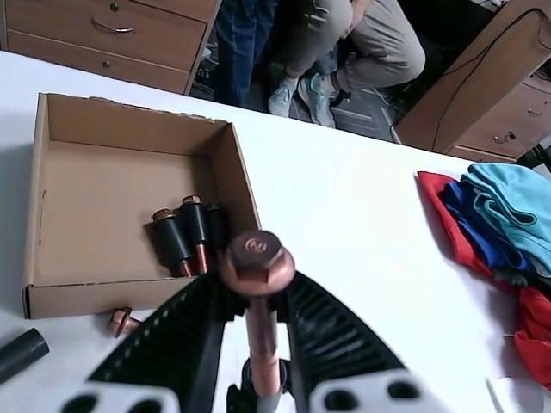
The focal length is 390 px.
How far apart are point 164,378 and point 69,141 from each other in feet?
1.00

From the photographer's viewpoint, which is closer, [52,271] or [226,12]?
[52,271]

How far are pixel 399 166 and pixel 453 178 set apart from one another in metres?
0.10

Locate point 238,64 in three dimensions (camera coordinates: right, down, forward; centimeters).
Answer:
(-11.6, -43.3, 118.7)

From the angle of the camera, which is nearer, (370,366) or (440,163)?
(370,366)

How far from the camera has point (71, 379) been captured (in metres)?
0.24

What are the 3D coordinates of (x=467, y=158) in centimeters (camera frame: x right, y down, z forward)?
(102.3, -25.3, 208.1)

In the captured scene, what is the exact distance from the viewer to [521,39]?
1.67 metres

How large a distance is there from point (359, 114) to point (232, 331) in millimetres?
2043

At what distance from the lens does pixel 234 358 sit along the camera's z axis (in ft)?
0.95

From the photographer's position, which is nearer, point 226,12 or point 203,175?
point 203,175

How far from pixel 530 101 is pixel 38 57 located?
1.96 metres

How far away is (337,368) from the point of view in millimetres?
86

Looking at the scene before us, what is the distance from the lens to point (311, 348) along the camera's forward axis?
92mm

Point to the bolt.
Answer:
(256, 259)

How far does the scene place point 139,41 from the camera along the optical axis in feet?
3.44

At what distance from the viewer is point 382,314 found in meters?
0.38

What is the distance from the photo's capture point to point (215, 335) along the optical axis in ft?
0.34
